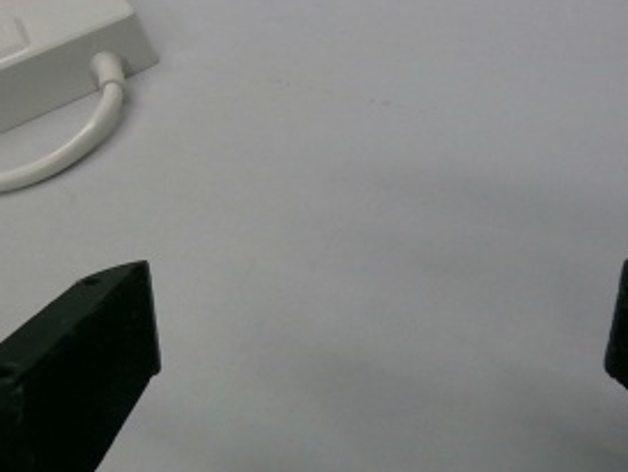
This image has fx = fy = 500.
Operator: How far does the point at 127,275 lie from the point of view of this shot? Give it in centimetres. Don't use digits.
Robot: Eight centimetres
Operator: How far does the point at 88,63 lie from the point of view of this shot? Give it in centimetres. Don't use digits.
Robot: Twenty-one centimetres
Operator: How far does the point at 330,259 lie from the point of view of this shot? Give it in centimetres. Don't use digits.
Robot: Fifteen centimetres
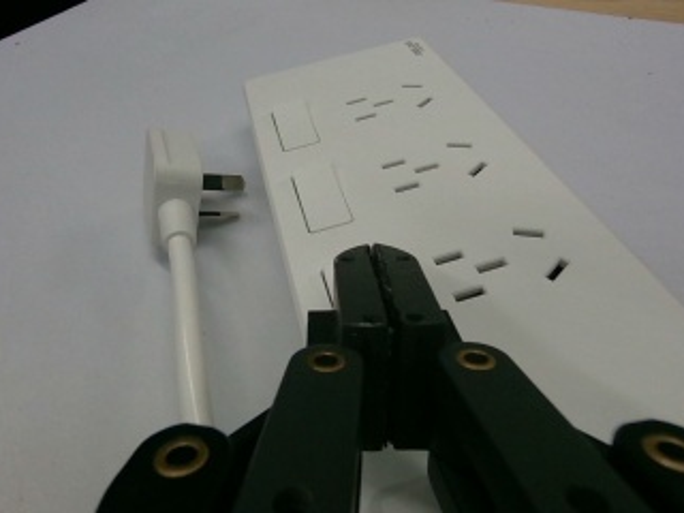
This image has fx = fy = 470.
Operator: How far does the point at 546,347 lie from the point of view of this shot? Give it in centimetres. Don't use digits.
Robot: Ten centimetres
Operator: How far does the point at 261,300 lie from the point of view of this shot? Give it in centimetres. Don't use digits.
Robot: Fifteen centimetres
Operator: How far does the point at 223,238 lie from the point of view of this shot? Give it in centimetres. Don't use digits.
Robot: Eighteen centimetres
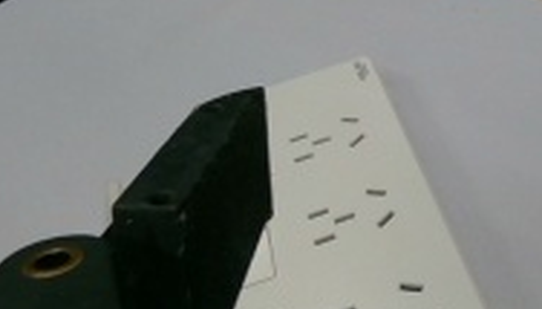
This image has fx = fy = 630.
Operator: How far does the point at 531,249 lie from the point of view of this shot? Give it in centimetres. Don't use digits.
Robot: Twenty-three centimetres
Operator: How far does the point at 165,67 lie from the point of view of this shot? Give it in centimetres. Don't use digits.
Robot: Thirty-nine centimetres
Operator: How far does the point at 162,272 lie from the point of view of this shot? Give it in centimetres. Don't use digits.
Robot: Eight centimetres
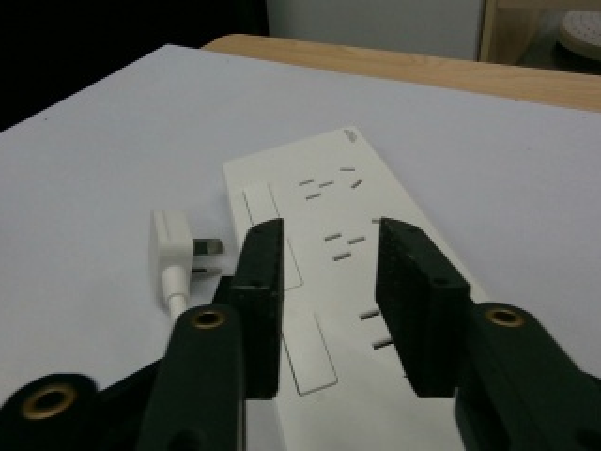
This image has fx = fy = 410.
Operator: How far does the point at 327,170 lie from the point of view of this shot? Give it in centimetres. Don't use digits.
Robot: Twenty-two centimetres
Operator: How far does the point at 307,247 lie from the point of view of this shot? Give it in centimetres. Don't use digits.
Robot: Eighteen centimetres
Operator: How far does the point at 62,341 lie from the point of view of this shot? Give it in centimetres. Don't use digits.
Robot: Twenty centimetres
